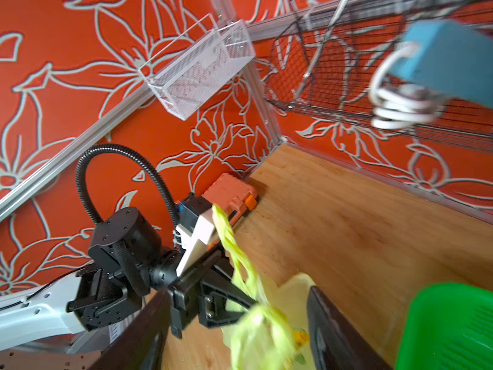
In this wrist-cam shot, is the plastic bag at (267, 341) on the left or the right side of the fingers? right
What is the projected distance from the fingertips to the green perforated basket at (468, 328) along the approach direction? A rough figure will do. 130 mm
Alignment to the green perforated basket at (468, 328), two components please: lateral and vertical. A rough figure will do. 349 mm right / 242 mm down
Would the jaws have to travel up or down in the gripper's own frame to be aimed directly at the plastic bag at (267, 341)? down
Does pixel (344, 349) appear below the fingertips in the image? yes
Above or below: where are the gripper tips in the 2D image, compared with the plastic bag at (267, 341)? above
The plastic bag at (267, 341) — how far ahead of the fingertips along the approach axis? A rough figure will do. 17 mm
